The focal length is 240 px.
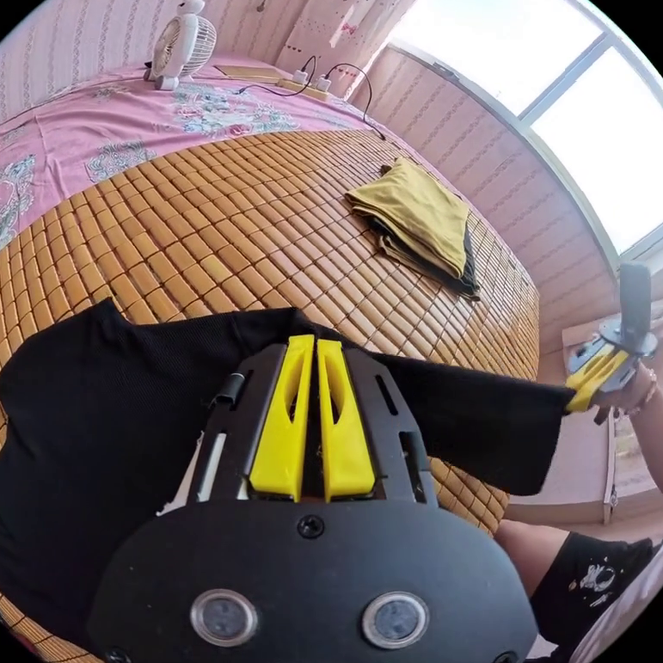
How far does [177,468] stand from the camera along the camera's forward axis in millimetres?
169

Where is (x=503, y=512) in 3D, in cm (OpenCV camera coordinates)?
(32.5, 32.8, 30.5)

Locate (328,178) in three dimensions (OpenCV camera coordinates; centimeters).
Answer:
(-0.2, -30.5, 42.9)

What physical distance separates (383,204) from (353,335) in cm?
27.6

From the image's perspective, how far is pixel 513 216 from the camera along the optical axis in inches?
43.62

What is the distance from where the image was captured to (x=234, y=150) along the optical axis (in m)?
0.364

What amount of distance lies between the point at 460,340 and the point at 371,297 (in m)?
0.191

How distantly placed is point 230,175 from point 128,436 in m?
0.393

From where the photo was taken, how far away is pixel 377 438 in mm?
72

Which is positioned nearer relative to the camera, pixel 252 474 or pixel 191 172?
pixel 252 474

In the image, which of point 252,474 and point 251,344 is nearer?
point 252,474

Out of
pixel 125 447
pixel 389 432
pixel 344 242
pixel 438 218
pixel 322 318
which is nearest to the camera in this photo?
pixel 389 432

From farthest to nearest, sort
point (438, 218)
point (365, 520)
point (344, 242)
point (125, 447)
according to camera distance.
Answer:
1. point (438, 218)
2. point (344, 242)
3. point (125, 447)
4. point (365, 520)

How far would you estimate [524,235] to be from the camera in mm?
1125

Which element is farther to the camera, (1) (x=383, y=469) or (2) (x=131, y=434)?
(2) (x=131, y=434)

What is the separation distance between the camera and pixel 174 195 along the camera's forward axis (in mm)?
272

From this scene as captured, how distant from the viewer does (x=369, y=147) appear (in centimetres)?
60.4

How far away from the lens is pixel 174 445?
0.176 m

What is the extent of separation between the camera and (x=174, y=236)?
25.0 cm

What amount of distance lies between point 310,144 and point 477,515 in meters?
0.806

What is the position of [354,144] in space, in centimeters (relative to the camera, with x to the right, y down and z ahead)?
(7.3, -53.6, 57.4)

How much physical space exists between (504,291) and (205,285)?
2.370 feet

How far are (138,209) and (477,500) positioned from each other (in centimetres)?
66.1
